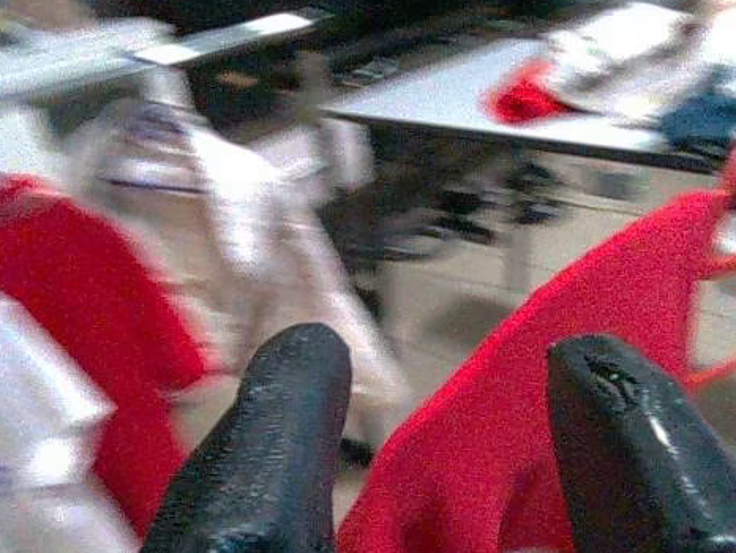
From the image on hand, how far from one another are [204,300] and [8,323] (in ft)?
1.035

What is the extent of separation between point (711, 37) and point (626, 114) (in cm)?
14.6

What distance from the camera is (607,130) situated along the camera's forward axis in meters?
0.949

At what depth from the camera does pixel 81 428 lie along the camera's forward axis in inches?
26.85

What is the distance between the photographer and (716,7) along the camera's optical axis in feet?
2.984

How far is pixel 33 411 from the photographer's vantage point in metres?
0.668

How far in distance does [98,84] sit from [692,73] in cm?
78.3

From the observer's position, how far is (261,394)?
0.248 ft

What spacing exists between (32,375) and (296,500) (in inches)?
26.68

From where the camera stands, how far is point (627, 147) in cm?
89.6

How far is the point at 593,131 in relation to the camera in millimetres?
954

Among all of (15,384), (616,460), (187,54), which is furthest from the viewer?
(187,54)

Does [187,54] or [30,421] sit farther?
[187,54]

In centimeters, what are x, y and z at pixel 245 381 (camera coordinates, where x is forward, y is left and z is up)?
(8.3, 1.6, -1.4)

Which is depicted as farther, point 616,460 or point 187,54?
point 187,54

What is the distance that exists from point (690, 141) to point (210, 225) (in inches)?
25.14

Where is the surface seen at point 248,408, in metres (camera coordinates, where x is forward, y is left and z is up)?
(0.073, 0.014, -0.015)

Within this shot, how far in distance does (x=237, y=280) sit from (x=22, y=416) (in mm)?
300

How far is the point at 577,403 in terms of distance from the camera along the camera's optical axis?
8.2 centimetres

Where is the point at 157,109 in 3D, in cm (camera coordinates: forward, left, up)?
(81.8, 26.2, 20.6)

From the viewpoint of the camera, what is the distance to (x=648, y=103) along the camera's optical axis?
920 millimetres

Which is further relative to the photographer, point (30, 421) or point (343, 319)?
point (343, 319)

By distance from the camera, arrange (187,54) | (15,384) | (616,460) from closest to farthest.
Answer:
(616,460), (15,384), (187,54)
